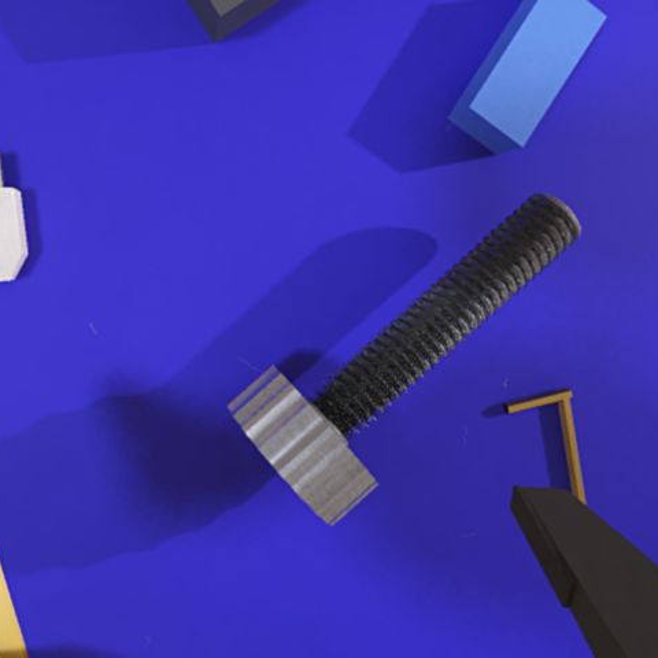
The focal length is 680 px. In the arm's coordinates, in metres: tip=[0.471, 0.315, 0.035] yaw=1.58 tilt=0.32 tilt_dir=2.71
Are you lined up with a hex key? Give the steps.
Hex key: at (566, 429)
Spot straight below the gripper: (182, 398)
Gap right in the picture ≈ 0.108 m
Gap up in the picture ≈ -0.011 m
Picture right, in the arm's axes = (cos(yaw), sin(yaw)) = (cos(1.58), sin(1.58)) = (-0.009, 1.000)
Picture up, in the arm's axes = (-sin(yaw), cos(yaw)) = (-1.000, -0.009)
Move = gap right * picture right + gap up * picture up = 0.108 * (-0.009, 1.000) + (-0.011) * (-1.000, -0.009) = (0.010, 0.108) m
New position = tip + move = (0.471, 0.315) + (0.010, 0.108) = (0.481, 0.423) m
Length of the move = sqrt(0.010^2 + 0.108^2) = 0.108 m
Lined up (within 0.02 m)? 0.108 >= 0.02, so no
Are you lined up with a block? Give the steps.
Block: at (525, 71)
Spot straight below the gripper: (182, 398)
Gap right in the picture ≈ 0.086 m
Gap up in the picture ≈ 0.083 m
Picture right, in the arm's axes = (cos(yaw), sin(yaw)) = (cos(1.58), sin(1.58)) = (-0.009, 1.000)
Picture up, in the arm's axes = (-sin(yaw), cos(yaw)) = (-1.000, -0.009)
Move = gap right * picture right + gap up * picture up = 0.086 * (-0.009, 1.000) + 0.083 * (-1.000, -0.009) = (-0.084, 0.085) m
New position = tip + move = (0.471, 0.315) + (-0.084, 0.085) = (0.387, 0.400) m
Length of the move = sqrt((-0.084)^2 + 0.085^2) = 0.120 m
Lined up (within 0.02 m)? 0.120 >= 0.02, so no
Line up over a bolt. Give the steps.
Bolt: at (395, 359)
Spot straight below the gripper: (182, 398)
Gap right in the picture ≈ 0.050 m
Gap up in the picture ≈ 0.013 m
Picture right, in the arm's axes = (cos(yaw), sin(yaw)) = (cos(1.58), sin(1.58)) = (-0.009, 1.000)
Picture up, in the arm's axes = (-sin(yaw), cos(yaw)) = (-1.000, -0.009)
Move = gap right * picture right + gap up * picture up = 0.050 * (-0.009, 1.000) + 0.013 * (-1.000, -0.009) = (-0.013, 0.050) m
New position = tip + move = (0.471, 0.315) + (-0.013, 0.050) = (0.458, 0.365) m
Length of the move = sqrt((-0.013)^2 + 0.050^2) = 0.052 m
Lined up before the move (within 0.02 m)? 0.052 >= 0.02, so no
